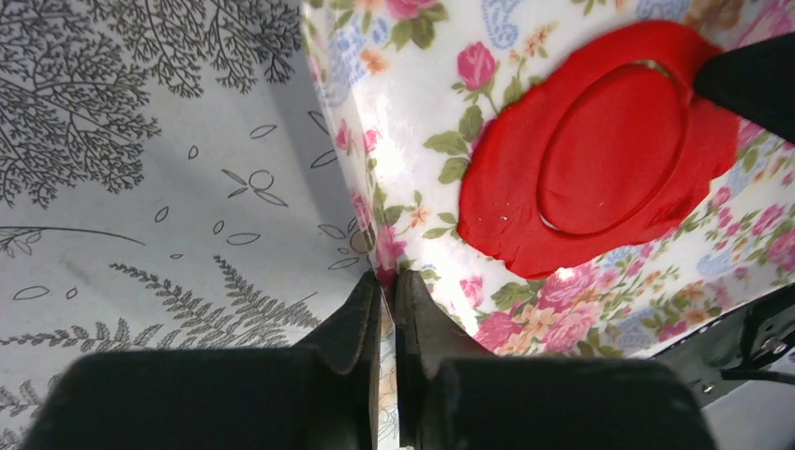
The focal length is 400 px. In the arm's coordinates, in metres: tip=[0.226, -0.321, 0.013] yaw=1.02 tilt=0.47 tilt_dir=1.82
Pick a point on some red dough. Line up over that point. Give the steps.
Red dough: pixel (603, 154)
Where the gripper would land: (390, 273)
Offset right in the picture ≈ 0.080 m
Offset up in the picture ≈ 0.041 m
Picture right, in the arm's axes = (cos(yaw), sin(yaw)) = (cos(1.02), sin(1.02)) = (0.523, 0.852)
Picture up, in the arm's axes = (-sin(yaw), cos(yaw)) = (-0.852, 0.523)
Move = offset right × picture right + offset up × picture up = 0.080 × (0.523, 0.852) + 0.041 × (-0.852, 0.523) = (0.007, 0.090) m
New position = tip + move = (0.226, -0.321) + (0.007, 0.090) = (0.233, -0.231) m
Length of the move = √(0.007² + 0.090²) = 0.090 m
Already lined up (within 0.02 m)? 0.090 ≥ 0.02, so no
